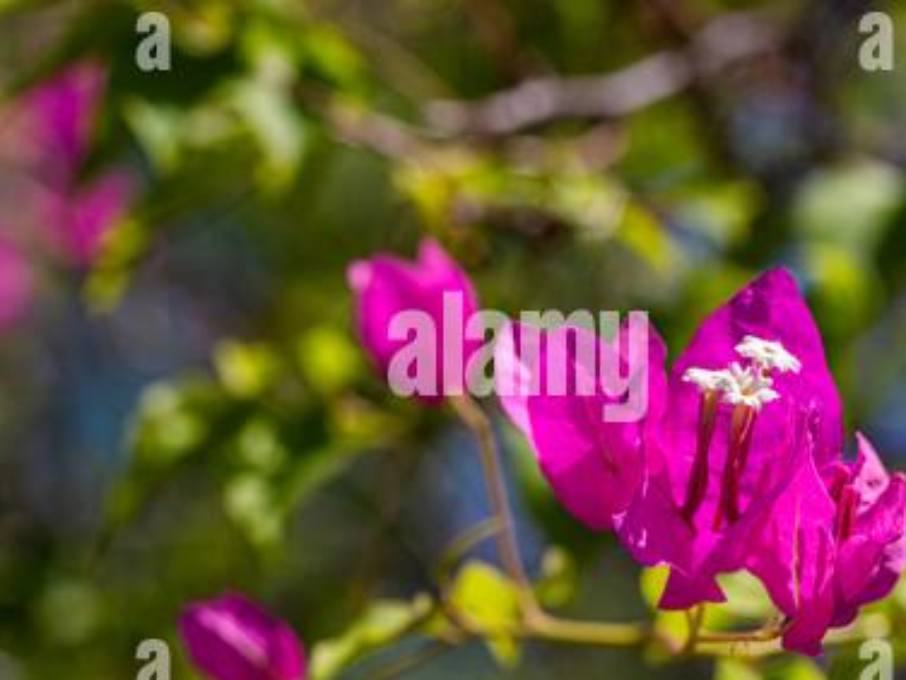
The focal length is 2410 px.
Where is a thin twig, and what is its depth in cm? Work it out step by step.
Position in the image: (497, 497)
Edges: (468, 396), (531, 613)
Span in the image = sqrt((531 - 468)^2 + (613 - 396)^2) = 226 px
Physical span: about 4.0 cm
Depth = focal length * physical span / span in the image = 2410 * 4.0 / 226 = 42.7 cm
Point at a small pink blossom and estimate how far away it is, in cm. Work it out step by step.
Position in the image: (403, 314)
Edges: (393, 256), (442, 396)
Span in the image = sqrt((442 - 393)^2 + (396 - 256)^2) = 148 px
Physical span: about 2.6 cm
Depth = focal length * physical span / span in the image = 2410 * 2.6 / 148 = 42.3 cm
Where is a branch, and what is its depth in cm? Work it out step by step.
Position in the image: (610, 85)
Edges: (434, 129), (777, 37)
Span in the image = sqrt((777 - 434)^2 + (129 - 37)^2) = 355 px
Physical span: about 9.5 cm
Depth = focal length * physical span / span in the image = 2410 * 9.5 / 355 = 64.5 cm
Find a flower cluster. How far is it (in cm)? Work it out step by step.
Position in the image: (644, 466)
Edges: (181, 618), (897, 473)
Span in the image = sqrt((897 - 181)^2 + (618 - 473)^2) = 731 px
Physical span: about 11.2 cm
Depth = focal length * physical span / span in the image = 2410 * 11.2 / 731 = 36.9 cm
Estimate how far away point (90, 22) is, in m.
0.48
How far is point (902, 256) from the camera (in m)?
0.52
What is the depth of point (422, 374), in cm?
43.1
